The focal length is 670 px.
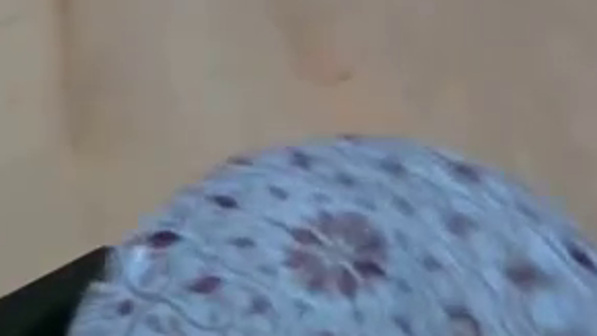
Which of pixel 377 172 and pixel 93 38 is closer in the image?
pixel 377 172

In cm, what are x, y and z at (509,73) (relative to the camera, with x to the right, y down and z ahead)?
(4.5, -2.0, 14.5)

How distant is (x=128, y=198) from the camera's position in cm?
12.9

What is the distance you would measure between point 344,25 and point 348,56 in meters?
0.010

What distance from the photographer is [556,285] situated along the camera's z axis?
0.232 ft

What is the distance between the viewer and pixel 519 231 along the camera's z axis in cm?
7.4

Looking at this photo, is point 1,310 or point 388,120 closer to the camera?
point 1,310

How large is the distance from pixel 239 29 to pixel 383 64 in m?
0.035

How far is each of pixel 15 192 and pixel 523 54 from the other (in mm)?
111

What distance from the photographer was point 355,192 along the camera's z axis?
7.6 centimetres

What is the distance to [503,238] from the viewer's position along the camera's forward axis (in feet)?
0.239

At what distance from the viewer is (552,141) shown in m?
0.134

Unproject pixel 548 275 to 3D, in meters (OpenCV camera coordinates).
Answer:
(0.026, 0.011, 0.071)

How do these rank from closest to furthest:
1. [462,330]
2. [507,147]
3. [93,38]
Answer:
1. [462,330]
2. [507,147]
3. [93,38]

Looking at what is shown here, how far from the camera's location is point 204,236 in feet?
0.244

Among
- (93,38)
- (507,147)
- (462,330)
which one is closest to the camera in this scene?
(462,330)

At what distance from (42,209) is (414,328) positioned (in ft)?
0.285

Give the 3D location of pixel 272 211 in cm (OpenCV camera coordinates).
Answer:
(-0.3, 0.5, 7.5)

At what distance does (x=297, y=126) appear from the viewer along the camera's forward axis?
0.138 meters

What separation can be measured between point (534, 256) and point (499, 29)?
0.305ft

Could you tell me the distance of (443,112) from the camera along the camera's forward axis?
13.9 cm

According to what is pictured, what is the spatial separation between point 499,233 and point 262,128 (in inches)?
2.86
